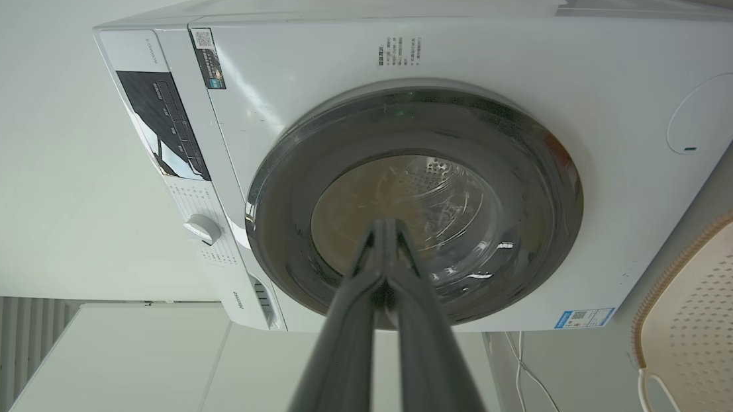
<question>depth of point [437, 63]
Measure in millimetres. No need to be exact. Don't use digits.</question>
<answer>Three hundred sixty-five millimetres</answer>
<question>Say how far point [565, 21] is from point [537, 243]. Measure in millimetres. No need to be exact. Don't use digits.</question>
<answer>Two hundred ninety-nine millimetres</answer>
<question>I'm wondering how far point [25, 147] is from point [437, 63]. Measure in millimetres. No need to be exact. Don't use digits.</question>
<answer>One thousand four hundred ten millimetres</answer>
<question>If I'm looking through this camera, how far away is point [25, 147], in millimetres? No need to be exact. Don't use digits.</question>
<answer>One thousand eighty-five millimetres</answer>
